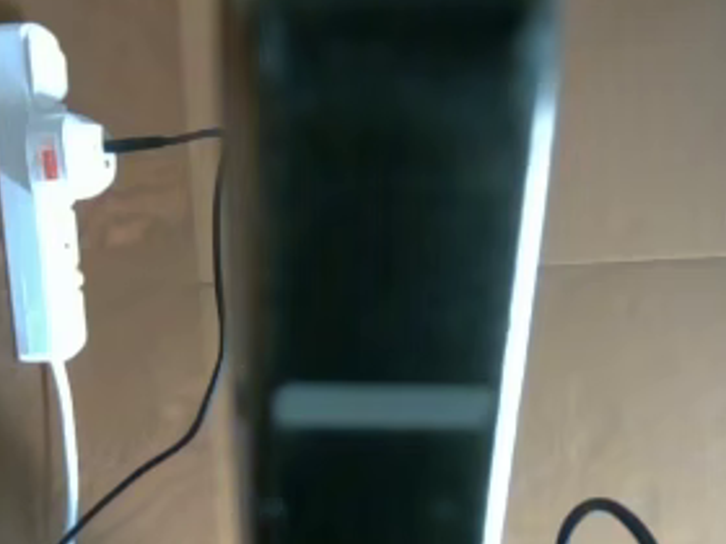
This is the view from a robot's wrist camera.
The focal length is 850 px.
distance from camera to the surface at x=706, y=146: 90.2 cm
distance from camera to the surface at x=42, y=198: 51.3 cm
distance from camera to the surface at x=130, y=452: 71.2 cm
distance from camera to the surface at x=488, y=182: 4.4 cm
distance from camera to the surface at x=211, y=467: 97.5 cm
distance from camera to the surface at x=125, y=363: 71.0 cm
